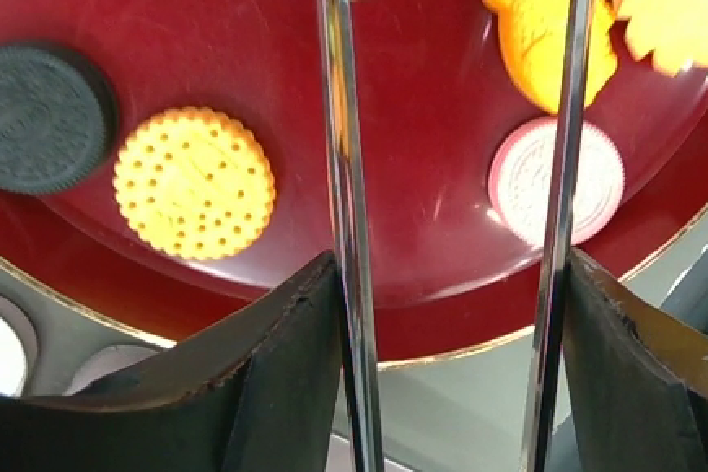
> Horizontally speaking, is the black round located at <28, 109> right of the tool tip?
no
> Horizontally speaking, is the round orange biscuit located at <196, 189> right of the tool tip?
no
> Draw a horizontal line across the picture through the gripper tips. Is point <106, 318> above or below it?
below
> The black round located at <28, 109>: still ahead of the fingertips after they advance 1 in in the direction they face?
yes
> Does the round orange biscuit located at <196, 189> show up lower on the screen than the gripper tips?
no
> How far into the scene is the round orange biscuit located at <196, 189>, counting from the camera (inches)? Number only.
7.7
